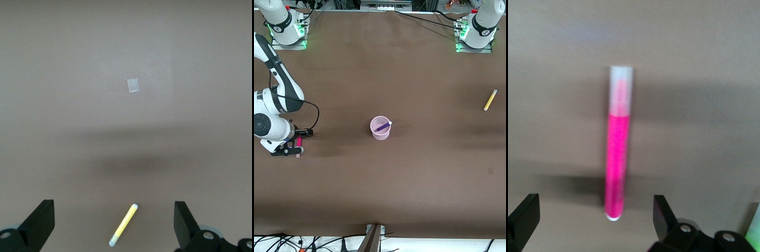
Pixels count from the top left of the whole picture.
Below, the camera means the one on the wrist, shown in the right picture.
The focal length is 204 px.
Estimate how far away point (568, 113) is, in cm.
16.4
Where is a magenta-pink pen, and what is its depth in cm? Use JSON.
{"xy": [617, 143], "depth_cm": 15.9}
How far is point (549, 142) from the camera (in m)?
0.172
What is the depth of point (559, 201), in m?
0.190
